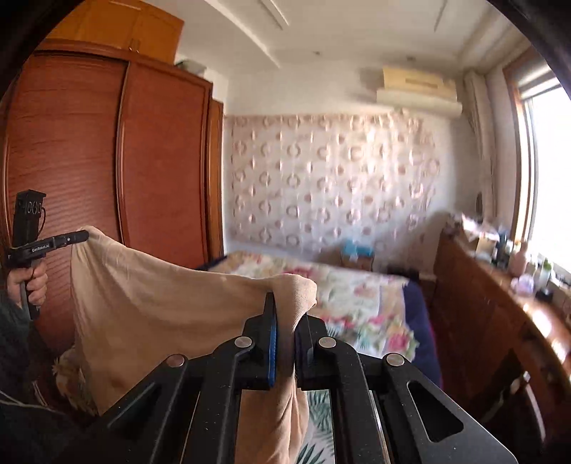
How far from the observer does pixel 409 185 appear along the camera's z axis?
1.842 meters

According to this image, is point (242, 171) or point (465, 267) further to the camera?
point (242, 171)

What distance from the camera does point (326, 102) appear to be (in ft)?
6.111

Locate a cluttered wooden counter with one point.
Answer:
[500,303]

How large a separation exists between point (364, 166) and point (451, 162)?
0.922 m

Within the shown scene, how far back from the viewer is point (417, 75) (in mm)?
1363

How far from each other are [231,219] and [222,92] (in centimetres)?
146.3

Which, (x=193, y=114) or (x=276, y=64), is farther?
(x=276, y=64)

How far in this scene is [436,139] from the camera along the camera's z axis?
1.636m

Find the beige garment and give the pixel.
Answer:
(161,307)

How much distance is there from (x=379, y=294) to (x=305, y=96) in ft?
6.285

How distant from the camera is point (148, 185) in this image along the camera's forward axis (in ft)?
3.574

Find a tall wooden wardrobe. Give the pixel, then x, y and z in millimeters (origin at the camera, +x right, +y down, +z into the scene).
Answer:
[107,161], at (-908, -420, 839)

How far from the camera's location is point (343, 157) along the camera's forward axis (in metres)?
1.963

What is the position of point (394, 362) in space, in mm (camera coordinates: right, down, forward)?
(36, 39, 60)

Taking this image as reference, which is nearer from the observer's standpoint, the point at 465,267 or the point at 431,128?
the point at 465,267

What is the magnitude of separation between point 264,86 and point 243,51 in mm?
497

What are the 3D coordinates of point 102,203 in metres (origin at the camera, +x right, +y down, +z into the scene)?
(-0.923, -0.200, 0.860)

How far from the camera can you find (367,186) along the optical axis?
1.969 meters

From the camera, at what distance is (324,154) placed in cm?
200.3
